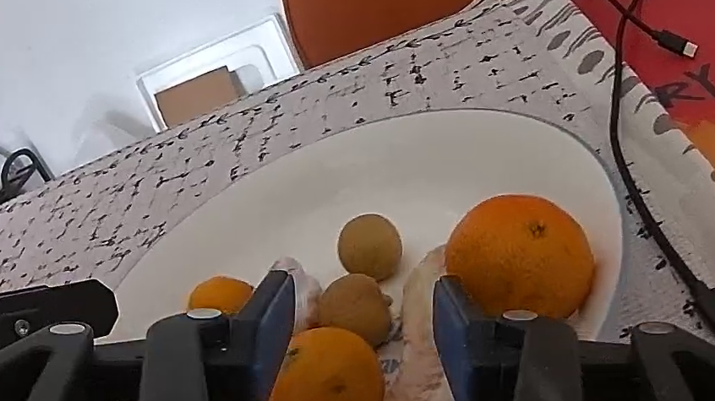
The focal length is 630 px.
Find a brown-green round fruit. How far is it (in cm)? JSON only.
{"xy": [368, 243], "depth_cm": 24.3}
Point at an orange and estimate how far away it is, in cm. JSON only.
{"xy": [518, 251], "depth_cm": 16.4}
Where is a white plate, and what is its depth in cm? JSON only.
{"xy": [424, 167], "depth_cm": 27.4}
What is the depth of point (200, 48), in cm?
176.7
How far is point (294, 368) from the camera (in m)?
0.178
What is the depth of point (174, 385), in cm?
7.3
